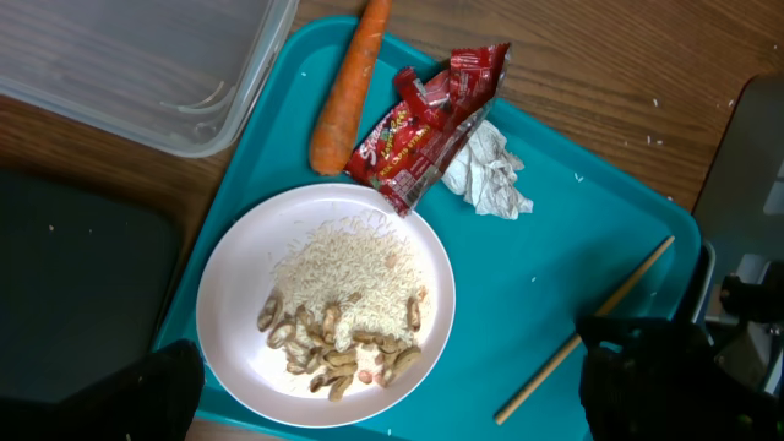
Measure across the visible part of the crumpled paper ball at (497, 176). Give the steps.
True size ~ 4.8 cm
Opposite edges: (472, 206), (516, 155)
Size in pixels = sqrt((516 - 472)**2 + (206 - 155)**2) = 67 px
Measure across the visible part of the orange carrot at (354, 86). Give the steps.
True size ~ 2.3 cm
Opposite edges: (334, 80), (368, 91)
Size in pixels = sqrt((368 - 334)**2 + (91 - 80)**2) = 36 px
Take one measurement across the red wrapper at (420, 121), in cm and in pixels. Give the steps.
True size ~ 11.3 cm
Opposite edges: (373, 187), (476, 47)
Size in pixels = sqrt((476 - 373)**2 + (187 - 47)**2) = 174 px
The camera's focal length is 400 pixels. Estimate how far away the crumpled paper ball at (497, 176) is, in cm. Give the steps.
Depth = focal length * true size / size in pixels = 400 * 4.8 / 67 = 28.7 cm
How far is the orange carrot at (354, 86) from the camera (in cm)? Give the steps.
Depth = focal length * true size / size in pixels = 400 * 2.3 / 36 = 25.6 cm
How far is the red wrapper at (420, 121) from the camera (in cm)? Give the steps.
Depth = focal length * true size / size in pixels = 400 * 11.3 / 174 = 26.0 cm
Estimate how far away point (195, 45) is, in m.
0.26
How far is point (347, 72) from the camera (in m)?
0.26
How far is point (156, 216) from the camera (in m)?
0.27
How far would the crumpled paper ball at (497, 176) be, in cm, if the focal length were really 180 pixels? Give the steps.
Depth = focal length * true size / size in pixels = 180 * 4.8 / 67 = 12.9 cm
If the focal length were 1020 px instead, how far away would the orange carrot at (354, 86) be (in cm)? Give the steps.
Depth = focal length * true size / size in pixels = 1020 * 2.3 / 36 = 65.2 cm
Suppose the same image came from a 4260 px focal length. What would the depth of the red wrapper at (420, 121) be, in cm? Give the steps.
Depth = focal length * true size / size in pixels = 4260 * 11.3 / 174 = 276.7 cm
